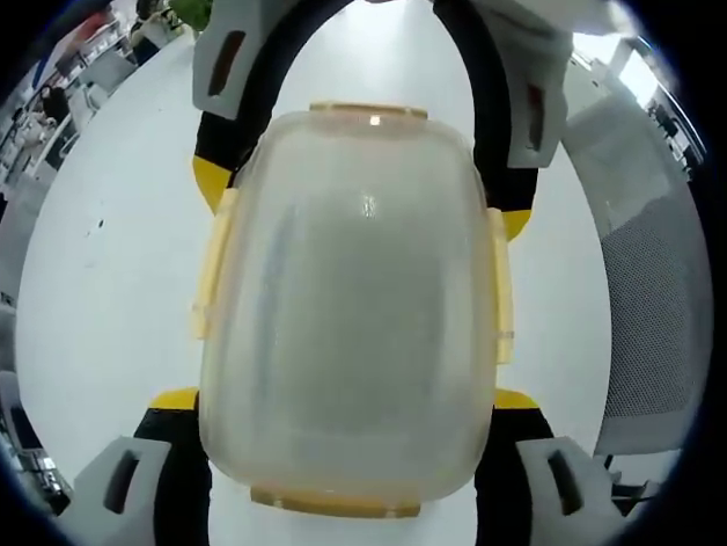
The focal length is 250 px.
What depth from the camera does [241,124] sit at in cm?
7.4

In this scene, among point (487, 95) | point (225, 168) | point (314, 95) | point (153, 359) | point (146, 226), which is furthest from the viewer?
point (314, 95)

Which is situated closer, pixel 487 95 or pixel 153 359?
pixel 487 95

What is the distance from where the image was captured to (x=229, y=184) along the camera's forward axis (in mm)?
98

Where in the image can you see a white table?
(107, 286)

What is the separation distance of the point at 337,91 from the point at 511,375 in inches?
12.27

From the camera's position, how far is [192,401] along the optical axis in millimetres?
69

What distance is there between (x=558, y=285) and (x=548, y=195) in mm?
95

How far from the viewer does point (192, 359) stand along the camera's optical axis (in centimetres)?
13.5

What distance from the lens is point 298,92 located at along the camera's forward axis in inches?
8.53

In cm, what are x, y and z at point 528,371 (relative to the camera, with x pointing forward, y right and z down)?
(13.8, 12.1, 7.0)

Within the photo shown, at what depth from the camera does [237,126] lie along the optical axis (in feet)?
0.24

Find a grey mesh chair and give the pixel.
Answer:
[645,310]

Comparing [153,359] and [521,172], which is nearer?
[521,172]

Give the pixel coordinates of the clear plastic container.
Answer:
(349, 303)

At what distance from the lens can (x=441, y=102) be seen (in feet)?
0.71

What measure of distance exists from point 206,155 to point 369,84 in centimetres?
23.0

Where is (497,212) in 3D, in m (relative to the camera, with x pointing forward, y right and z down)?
(0.101, 0.063, -0.028)

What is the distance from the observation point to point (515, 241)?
0.551 ft
